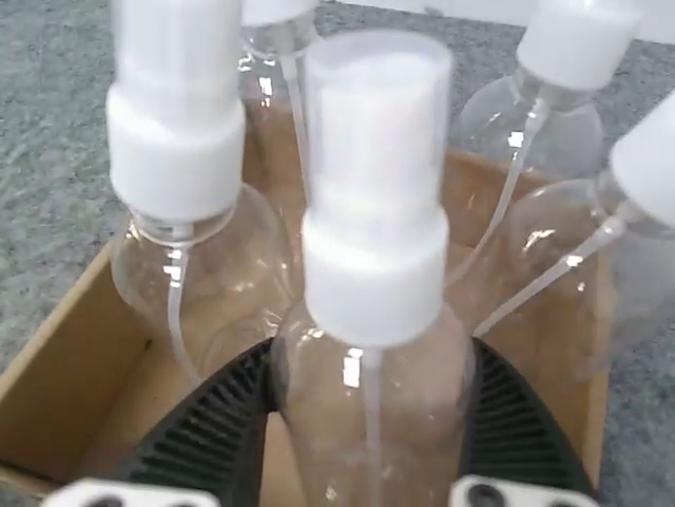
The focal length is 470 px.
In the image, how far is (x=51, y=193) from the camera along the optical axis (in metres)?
0.22

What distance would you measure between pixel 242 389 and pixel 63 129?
0.679 ft

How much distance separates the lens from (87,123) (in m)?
0.25

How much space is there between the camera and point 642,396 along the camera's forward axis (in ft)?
0.59

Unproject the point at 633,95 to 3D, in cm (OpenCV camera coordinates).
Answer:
(17.4, -9.6, 29.0)

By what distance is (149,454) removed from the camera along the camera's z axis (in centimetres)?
9.0

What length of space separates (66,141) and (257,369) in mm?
193

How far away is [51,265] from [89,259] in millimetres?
15

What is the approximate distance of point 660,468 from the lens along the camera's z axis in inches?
6.59

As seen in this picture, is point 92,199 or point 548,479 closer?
point 548,479

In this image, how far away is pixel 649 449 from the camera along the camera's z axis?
0.560ft

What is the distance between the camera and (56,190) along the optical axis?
223 millimetres

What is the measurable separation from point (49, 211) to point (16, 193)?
0.069 feet

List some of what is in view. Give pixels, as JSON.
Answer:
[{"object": "held bottle", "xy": [364, 444]}]

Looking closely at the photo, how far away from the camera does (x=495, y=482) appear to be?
8.0 centimetres

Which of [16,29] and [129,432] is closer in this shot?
[129,432]

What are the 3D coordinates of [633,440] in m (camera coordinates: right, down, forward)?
(0.103, 0.067, 0.172)

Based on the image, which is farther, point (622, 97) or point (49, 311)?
point (622, 97)
